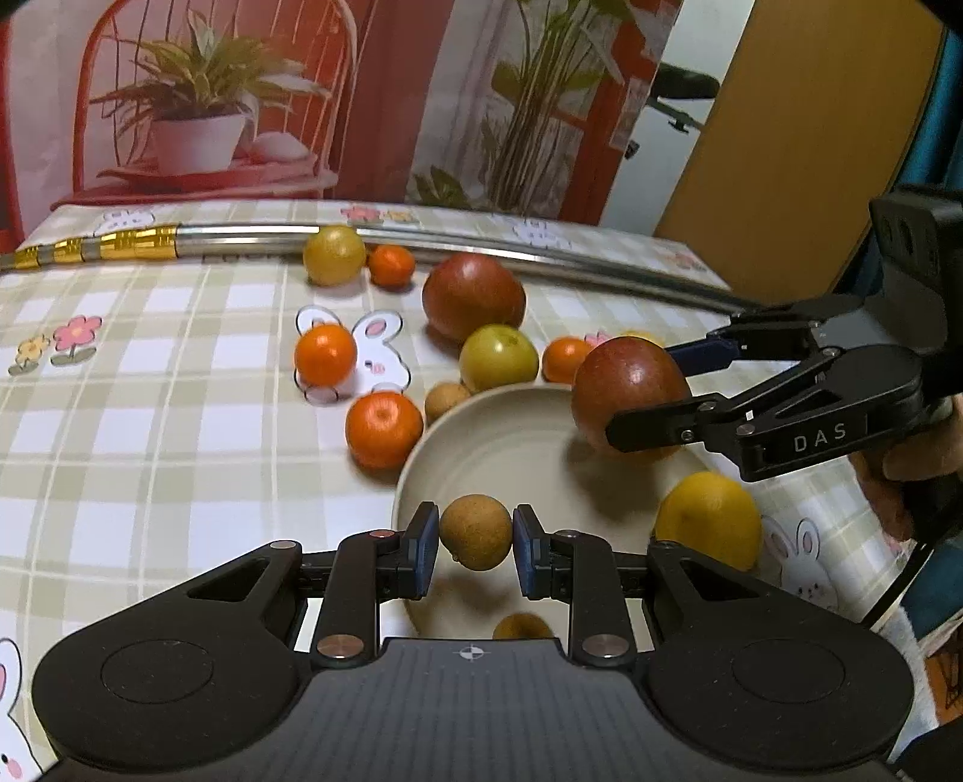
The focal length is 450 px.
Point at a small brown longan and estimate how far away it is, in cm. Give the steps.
Location: (476, 532)
Opposite edges: (476, 494), (476, 571)
Size in the image = 571 − 494 = 77 px
Physical size ≈ 2.6 cm
Depth = focal length × physical size ÷ size in the image = 450 × 2.6 ÷ 77 = 15.2 cm
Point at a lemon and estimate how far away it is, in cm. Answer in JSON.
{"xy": [708, 518], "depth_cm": 18.8}
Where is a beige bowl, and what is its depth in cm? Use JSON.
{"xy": [512, 432], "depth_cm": 24.8}
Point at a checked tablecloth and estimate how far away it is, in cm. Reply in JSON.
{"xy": [151, 420], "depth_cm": 20.2}
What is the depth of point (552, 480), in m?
0.240
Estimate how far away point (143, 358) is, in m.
0.228
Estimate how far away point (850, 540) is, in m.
0.270
